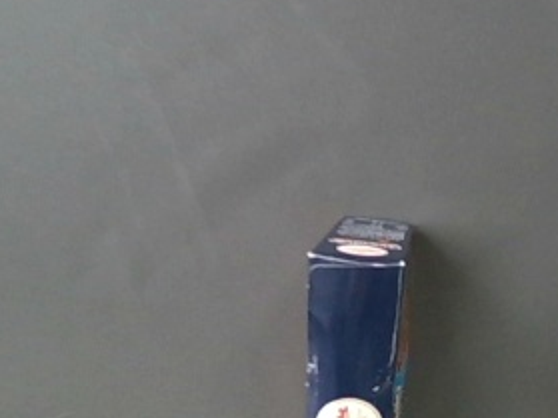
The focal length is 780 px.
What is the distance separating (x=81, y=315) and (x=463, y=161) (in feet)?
0.817

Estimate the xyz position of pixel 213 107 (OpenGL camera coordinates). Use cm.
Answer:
(-3.6, 5.8, -46.0)

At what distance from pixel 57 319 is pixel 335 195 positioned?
0.617 feet

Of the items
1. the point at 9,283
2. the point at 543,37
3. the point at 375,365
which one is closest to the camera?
the point at 375,365

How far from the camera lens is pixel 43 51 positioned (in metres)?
0.474

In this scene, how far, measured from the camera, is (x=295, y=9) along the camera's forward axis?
0.443 metres

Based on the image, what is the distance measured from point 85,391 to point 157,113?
7.04 inches

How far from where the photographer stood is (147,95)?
46.6 centimetres

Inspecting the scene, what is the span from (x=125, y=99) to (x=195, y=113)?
4.1cm

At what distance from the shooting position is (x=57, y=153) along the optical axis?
0.482 m

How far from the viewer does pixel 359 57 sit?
44.0 centimetres

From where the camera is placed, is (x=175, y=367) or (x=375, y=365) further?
(x=175, y=367)

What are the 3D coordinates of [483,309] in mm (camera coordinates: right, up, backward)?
(122, -60, -450)

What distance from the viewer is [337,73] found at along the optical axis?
0.444 meters

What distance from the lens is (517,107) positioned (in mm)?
429

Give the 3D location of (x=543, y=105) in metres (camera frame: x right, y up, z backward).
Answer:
(0.150, 0.060, -0.427)

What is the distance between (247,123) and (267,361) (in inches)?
5.65

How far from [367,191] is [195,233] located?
0.105 metres

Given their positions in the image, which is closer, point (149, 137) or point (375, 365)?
point (375, 365)

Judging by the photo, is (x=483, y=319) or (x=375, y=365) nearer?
(x=375, y=365)

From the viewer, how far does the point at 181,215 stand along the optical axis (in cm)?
47.3

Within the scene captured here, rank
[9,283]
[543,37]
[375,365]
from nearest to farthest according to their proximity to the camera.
1. [375,365]
2. [543,37]
3. [9,283]

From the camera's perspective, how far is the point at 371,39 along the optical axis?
438 millimetres
